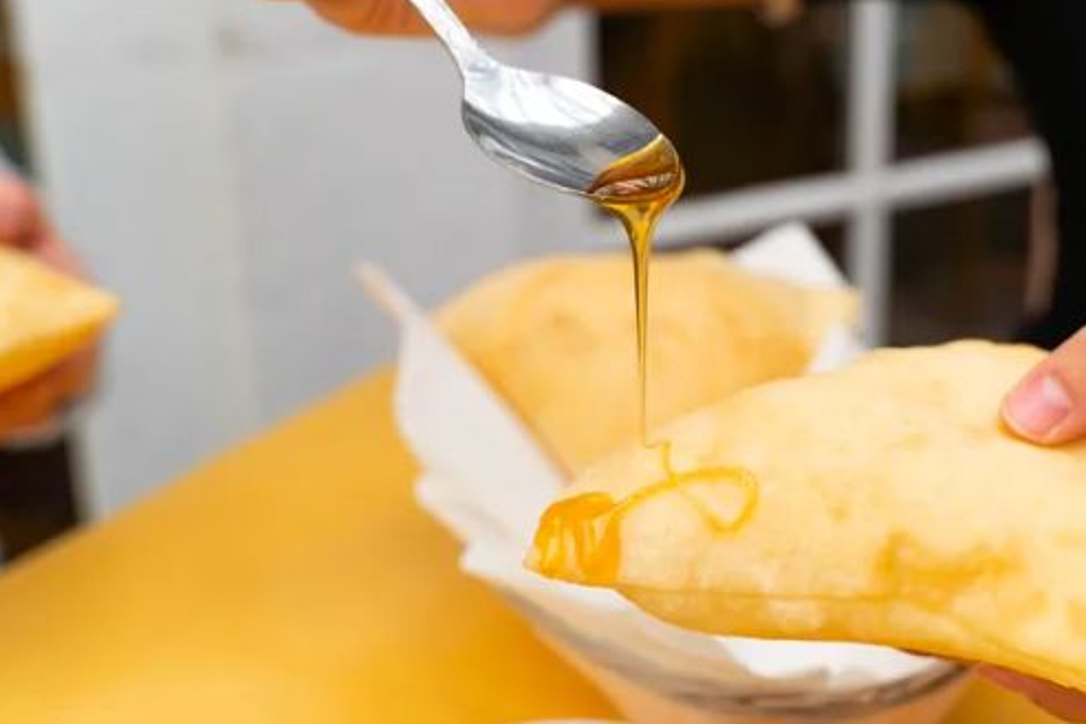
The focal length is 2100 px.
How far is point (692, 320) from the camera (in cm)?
60.7
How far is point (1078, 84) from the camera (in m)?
0.772
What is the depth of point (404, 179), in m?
0.929
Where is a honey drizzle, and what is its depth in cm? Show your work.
Position in the image: (639, 218)
Endpoints: (642, 148), (642, 441)
Size in the image = 441 - 148 = 293 px
True size ≈ 6.6 cm
Distance = focal length · true size / size in the image = 2100 · 6.6 / 293 = 47.3 cm
